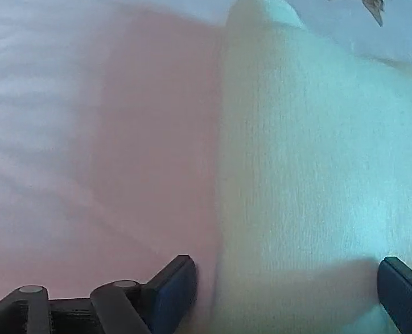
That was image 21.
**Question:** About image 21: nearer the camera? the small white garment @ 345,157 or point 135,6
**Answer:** The small white garment @ 345,157

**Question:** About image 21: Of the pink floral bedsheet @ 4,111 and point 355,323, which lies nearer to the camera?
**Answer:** Point 355,323

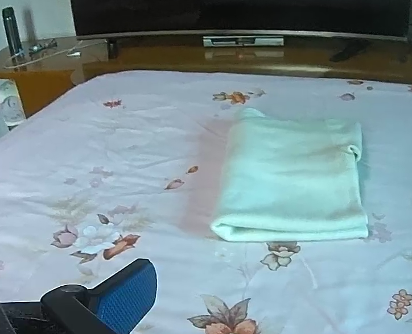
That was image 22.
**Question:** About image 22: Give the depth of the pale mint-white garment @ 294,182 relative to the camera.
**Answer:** 22.6 inches

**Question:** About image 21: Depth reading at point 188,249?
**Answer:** 6.8 inches

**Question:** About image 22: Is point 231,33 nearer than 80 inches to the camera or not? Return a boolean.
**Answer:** True

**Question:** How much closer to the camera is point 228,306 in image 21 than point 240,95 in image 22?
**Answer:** 27.5 inches

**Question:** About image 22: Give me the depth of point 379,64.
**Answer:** 46.0 inches

